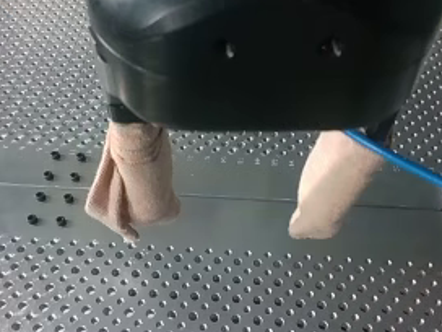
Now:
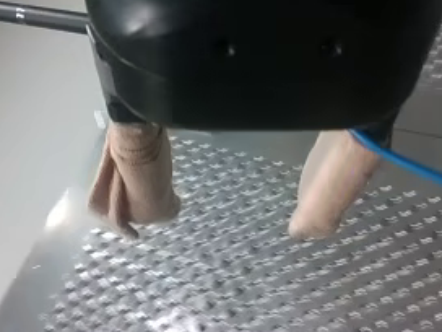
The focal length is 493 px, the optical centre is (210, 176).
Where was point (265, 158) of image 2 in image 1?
out of view
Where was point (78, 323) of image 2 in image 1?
out of view
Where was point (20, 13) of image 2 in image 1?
out of view
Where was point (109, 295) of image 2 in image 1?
out of view
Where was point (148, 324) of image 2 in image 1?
out of view
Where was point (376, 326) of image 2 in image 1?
out of view
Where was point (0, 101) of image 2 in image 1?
out of view
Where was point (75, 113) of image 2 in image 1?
out of view
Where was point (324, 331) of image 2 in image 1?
out of view
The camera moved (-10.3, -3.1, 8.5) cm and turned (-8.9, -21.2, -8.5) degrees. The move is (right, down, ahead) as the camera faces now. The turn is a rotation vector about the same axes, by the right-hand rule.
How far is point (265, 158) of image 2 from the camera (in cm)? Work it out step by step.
Match in image 1: out of view, so can't triangulate
Depth by eye ≈ 48.5 cm
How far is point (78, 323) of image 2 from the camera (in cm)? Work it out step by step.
Match in image 1: out of view, so can't triangulate
Depth by eye ≈ 43.7 cm
